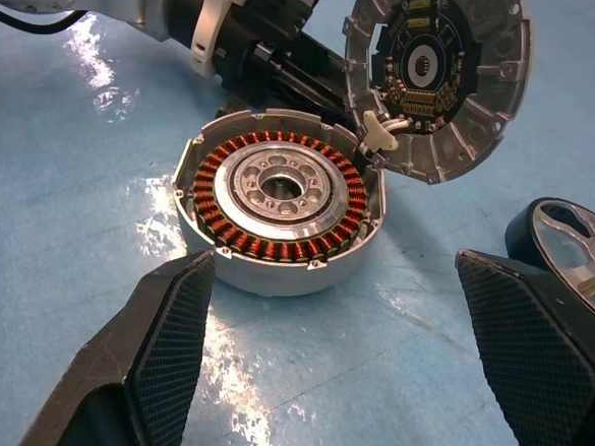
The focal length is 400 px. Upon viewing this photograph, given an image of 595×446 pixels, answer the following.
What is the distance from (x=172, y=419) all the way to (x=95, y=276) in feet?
0.404

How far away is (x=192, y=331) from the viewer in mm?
86

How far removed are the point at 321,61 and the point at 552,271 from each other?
0.516 ft

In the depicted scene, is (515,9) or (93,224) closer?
(515,9)

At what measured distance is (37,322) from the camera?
162 millimetres

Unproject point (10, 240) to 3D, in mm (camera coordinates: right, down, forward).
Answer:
(-131, 8, 182)

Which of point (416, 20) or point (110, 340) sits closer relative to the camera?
point (110, 340)

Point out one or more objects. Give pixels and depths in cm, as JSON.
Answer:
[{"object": "motor housing", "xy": [278, 200], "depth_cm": 16.9}]

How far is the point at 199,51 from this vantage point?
22.2cm

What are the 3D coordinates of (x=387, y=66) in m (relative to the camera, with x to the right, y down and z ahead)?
(0.037, -0.065, 0.169)

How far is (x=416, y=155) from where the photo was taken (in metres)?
0.164

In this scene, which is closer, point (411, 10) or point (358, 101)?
point (411, 10)

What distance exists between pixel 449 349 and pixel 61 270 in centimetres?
17.2

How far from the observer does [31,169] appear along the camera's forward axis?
205 millimetres

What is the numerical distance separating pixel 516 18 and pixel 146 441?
14.0 cm

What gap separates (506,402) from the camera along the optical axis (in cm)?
8.3

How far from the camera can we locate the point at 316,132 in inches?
7.89

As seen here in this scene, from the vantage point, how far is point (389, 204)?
0.706ft
